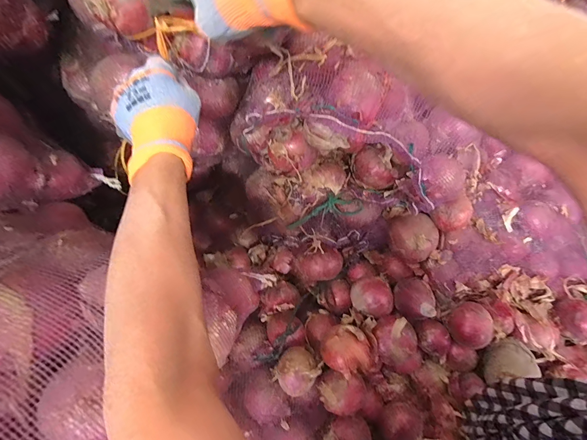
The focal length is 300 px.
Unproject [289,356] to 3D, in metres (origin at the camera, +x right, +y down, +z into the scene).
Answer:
(-0.007, 0.246, 0.536)

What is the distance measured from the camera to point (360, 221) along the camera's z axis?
0.594 metres

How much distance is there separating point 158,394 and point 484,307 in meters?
0.600

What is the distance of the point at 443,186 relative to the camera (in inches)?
18.37

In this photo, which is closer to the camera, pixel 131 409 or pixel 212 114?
pixel 131 409

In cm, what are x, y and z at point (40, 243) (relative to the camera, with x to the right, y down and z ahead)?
(-27.8, 2.6, 32.8)

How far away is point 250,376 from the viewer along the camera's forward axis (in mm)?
557

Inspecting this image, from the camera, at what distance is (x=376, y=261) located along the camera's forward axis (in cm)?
63.6

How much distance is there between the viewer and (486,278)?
61.4 cm

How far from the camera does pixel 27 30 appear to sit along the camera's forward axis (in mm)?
366

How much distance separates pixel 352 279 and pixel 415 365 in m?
0.206

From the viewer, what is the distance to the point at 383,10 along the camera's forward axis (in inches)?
6.16

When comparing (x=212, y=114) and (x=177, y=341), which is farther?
(x=212, y=114)

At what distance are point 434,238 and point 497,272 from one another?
6.37 inches

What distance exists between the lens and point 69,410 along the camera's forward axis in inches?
9.51

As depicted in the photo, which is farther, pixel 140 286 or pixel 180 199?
pixel 180 199

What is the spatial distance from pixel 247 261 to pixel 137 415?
1.829ft

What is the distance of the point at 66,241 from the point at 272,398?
425 mm

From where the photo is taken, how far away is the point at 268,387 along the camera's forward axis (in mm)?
550

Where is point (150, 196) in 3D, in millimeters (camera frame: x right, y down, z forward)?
(-114, -18, 237)

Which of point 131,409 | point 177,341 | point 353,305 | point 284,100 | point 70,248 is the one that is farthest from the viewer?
point 353,305

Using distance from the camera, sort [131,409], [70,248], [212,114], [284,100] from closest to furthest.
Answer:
[131,409], [70,248], [284,100], [212,114]

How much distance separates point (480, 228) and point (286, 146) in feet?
1.425
